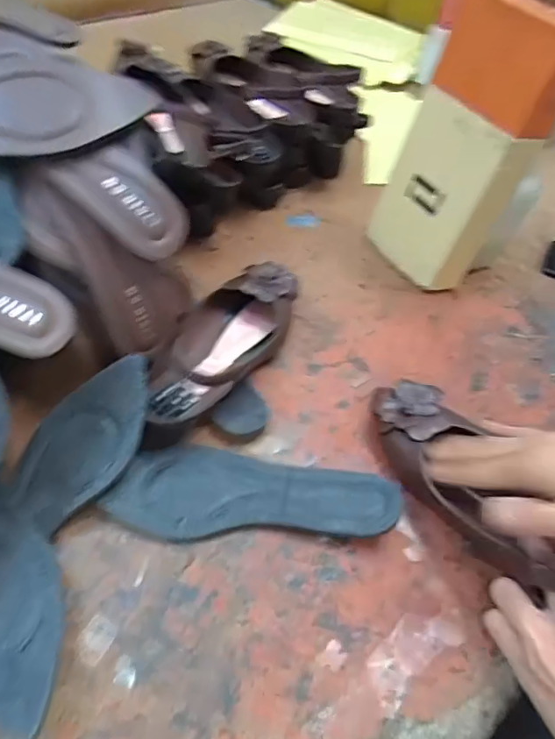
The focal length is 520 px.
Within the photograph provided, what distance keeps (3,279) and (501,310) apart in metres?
0.535

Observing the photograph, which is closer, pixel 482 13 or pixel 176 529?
pixel 176 529

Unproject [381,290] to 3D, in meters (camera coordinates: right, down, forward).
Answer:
(0.119, -0.094, 0.621)

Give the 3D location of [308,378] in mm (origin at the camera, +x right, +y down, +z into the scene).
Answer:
(28, 7, 521)

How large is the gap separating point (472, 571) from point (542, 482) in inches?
4.14

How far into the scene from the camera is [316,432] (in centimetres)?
48.8

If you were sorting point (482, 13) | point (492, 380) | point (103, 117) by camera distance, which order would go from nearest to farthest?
point (103, 117), point (482, 13), point (492, 380)

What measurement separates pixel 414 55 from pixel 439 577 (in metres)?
0.980

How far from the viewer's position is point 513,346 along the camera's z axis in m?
0.599

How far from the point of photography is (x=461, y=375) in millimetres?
560

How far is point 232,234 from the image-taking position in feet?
2.161

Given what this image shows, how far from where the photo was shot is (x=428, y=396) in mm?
484

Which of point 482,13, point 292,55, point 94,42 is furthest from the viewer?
point 94,42

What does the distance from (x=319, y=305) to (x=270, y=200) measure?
20.4 cm

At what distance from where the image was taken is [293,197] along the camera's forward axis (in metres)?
0.715

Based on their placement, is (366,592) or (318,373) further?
(318,373)

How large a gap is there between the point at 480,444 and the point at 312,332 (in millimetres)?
204

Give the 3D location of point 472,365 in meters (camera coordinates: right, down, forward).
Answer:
(0.201, -0.007, 0.573)

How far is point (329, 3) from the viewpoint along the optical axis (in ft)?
3.621

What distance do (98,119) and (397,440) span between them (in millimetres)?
350

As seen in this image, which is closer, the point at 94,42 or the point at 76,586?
the point at 76,586

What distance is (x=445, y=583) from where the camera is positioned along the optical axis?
0.420m

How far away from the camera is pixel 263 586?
39.5 cm
